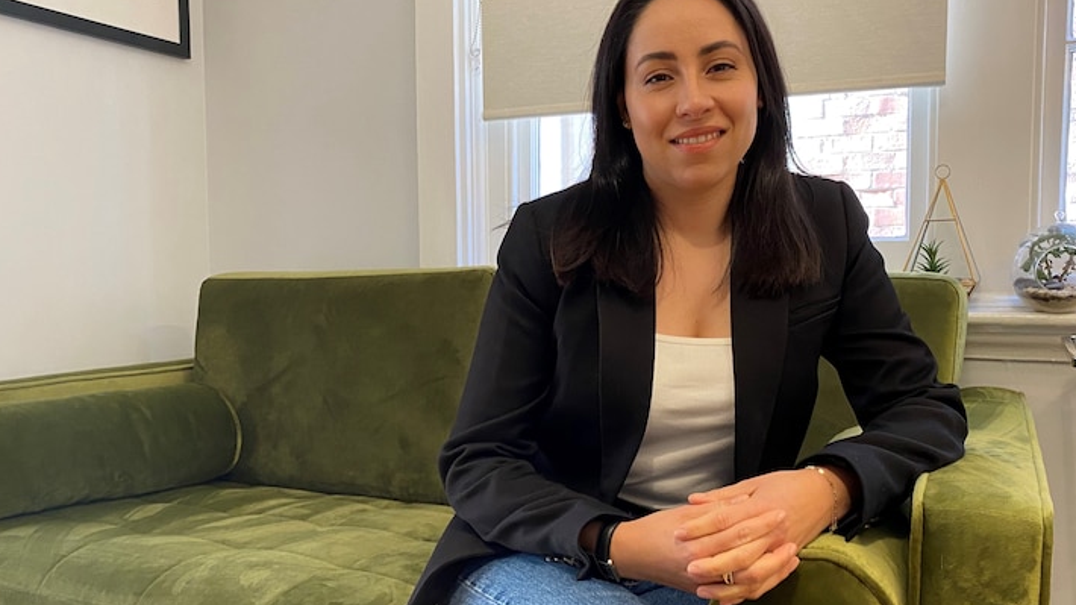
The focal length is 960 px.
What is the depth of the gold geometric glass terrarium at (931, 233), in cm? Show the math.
Endpoints: (947, 165), (911, 272)
Real size ~ 22.1 cm
Size in the image = sqrt((947 - 911)**2 + (272 - 165)**2) = 113 px
Distance from the camera = focal length * real size / size in the image = 960 * 22.1 / 113 = 187.8 cm
